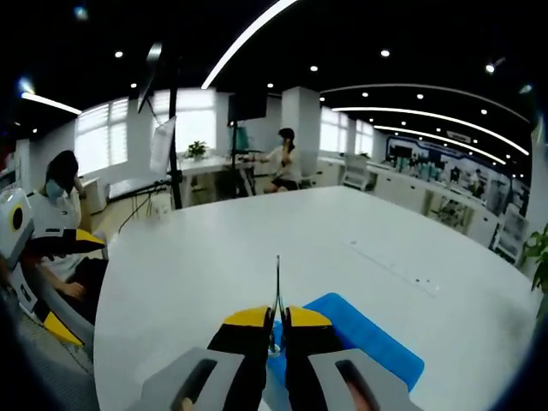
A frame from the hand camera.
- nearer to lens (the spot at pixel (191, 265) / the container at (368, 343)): The container at (368, 343).
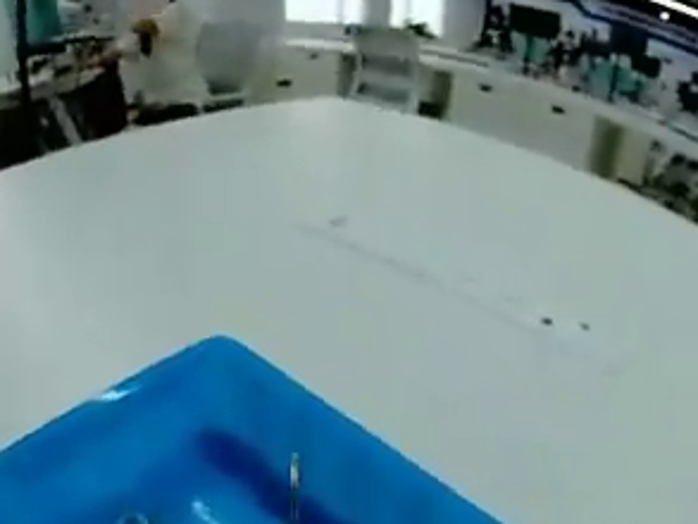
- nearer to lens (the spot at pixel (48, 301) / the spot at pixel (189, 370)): The spot at pixel (189, 370).
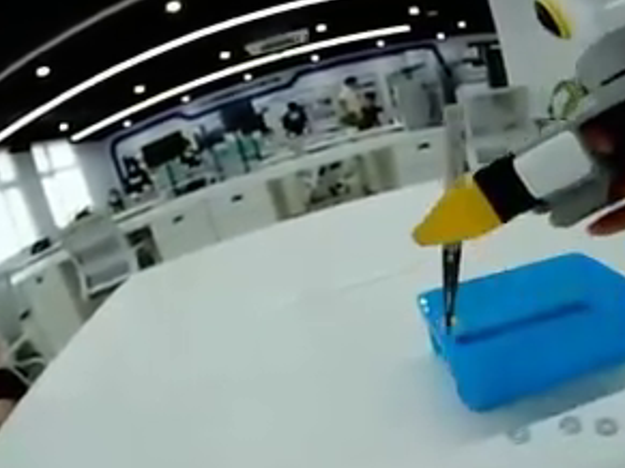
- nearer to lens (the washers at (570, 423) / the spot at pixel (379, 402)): The washers at (570, 423).
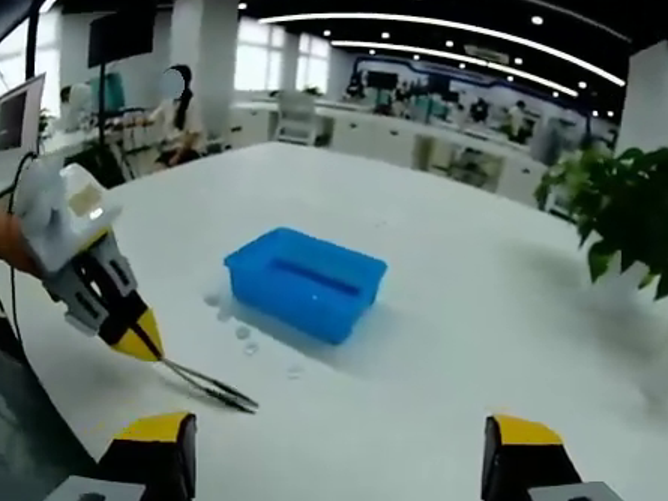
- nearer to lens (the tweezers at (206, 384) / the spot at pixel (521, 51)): The tweezers at (206, 384).
